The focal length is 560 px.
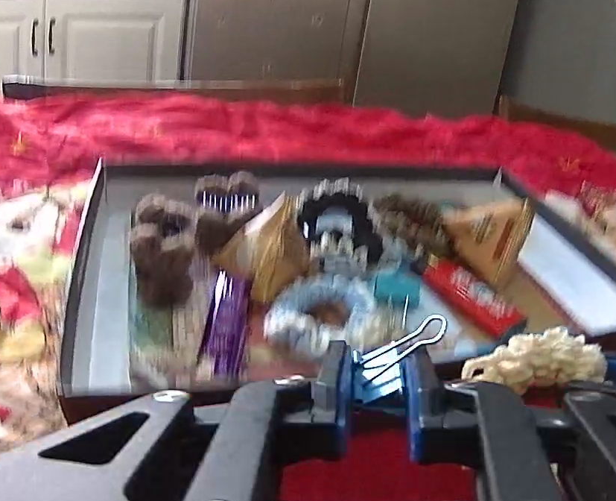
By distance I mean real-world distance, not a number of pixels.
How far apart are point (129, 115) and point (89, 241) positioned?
0.919 feet

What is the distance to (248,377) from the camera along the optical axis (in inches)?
10.02

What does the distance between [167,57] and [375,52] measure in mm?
669

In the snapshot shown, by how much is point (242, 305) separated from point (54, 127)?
1.079 feet

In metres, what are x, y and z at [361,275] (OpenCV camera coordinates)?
(0.032, 0.015, 0.336)

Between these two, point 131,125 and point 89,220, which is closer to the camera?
point 89,220

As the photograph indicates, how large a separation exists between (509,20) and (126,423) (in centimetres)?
165.1

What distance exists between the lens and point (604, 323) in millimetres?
310

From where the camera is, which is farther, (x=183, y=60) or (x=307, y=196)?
(x=183, y=60)

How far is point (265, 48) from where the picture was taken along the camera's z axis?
1363 mm

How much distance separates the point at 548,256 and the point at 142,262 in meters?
0.28

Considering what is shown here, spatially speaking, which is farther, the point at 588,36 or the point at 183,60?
the point at 183,60

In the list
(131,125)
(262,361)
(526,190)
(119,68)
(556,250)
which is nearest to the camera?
(262,361)

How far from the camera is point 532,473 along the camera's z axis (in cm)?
6.8

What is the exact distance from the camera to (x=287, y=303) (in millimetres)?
289

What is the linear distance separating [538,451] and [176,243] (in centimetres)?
22.5

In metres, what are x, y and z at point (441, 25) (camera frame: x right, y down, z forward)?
(0.362, -0.627, 1.425)

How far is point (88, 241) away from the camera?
294 millimetres

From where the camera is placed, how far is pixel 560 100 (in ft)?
4.57

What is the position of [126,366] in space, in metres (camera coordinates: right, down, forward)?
(-0.085, 0.054, 0.245)

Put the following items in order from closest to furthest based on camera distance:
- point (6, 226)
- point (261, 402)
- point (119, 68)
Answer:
point (261, 402) < point (6, 226) < point (119, 68)

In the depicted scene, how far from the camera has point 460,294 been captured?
1.041 feet

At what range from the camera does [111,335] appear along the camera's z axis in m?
0.26
